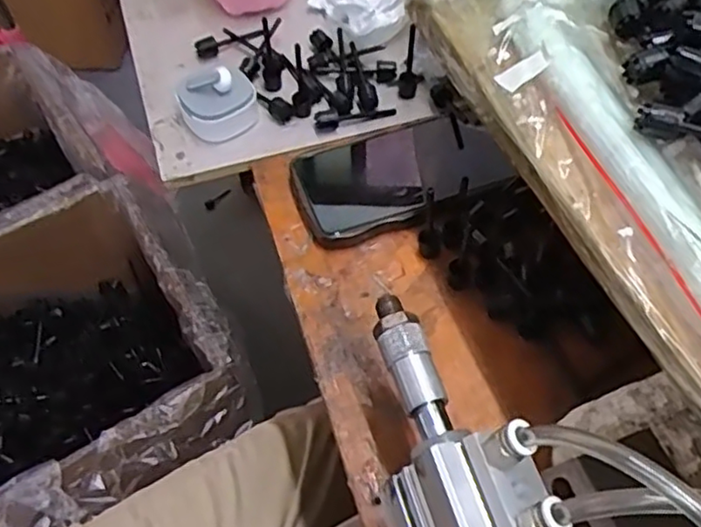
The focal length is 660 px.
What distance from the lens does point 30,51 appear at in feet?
3.15

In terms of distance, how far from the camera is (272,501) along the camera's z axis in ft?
1.68

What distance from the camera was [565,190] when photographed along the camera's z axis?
0.28m

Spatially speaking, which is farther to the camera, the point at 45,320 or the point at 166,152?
the point at 45,320

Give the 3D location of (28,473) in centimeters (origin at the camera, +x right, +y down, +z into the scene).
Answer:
(-30.4, 19.8, 62.2)

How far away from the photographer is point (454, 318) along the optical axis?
40.7 centimetres

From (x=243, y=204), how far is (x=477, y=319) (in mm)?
999

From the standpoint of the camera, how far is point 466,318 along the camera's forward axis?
0.41 metres

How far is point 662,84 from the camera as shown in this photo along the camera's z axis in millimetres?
301

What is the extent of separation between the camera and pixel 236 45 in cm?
54.5

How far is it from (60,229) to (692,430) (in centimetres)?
73.1

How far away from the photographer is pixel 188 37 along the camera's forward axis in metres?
0.55

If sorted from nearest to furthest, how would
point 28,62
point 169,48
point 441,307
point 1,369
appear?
point 441,307 < point 169,48 < point 1,369 < point 28,62

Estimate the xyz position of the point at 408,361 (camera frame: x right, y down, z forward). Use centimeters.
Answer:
(2.8, 4.7, 31.5)

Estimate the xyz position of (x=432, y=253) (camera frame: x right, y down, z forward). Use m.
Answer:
(0.053, -0.007, 0.431)

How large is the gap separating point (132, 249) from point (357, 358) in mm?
605

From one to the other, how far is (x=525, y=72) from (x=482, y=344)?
6.43 inches

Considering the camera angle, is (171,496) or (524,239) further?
(171,496)

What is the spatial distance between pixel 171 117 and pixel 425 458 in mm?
346

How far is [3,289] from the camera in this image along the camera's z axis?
0.82m

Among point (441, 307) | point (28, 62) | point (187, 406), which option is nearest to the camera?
point (441, 307)

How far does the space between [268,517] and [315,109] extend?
313 mm

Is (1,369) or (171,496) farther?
(1,369)
